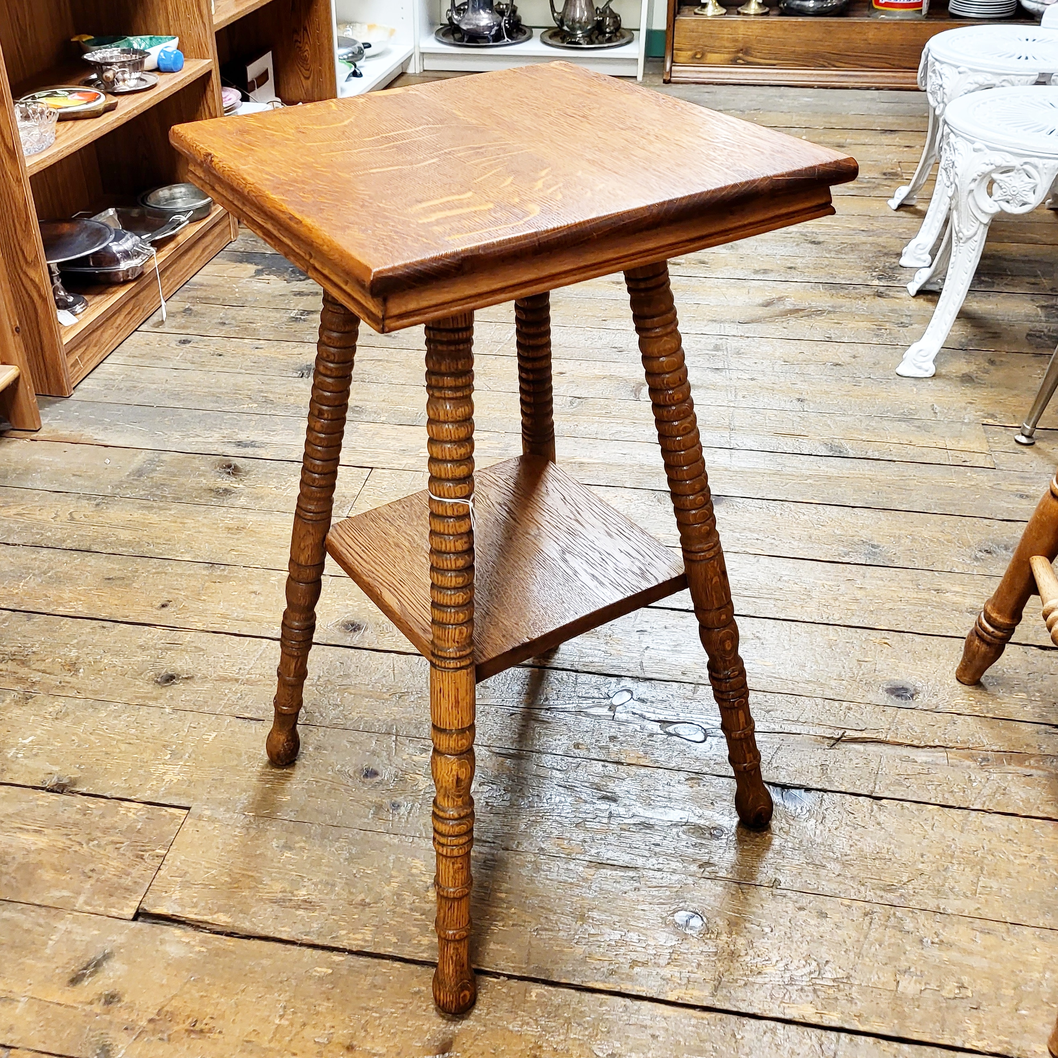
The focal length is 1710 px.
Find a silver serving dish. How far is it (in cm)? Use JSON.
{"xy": [145, 221], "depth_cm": 430.8}
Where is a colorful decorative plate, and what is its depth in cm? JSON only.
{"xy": [68, 100], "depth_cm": 390.9}
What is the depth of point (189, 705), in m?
3.060
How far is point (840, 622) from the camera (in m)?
3.227
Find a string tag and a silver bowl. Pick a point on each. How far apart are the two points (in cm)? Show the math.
String tag: at (159, 281), depth ≈ 418.6 cm
Silver bowl: at (178, 200), depth ≈ 439.6 cm
Difference across the image ≈ 24.0 cm
Depth difference = 439.6 − 418.6 = 21.0 cm
Straight-line distance = √(difference across the image² + depth difference²) = √(24.0² + 21.0²) = 31.9 cm
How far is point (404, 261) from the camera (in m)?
2.304
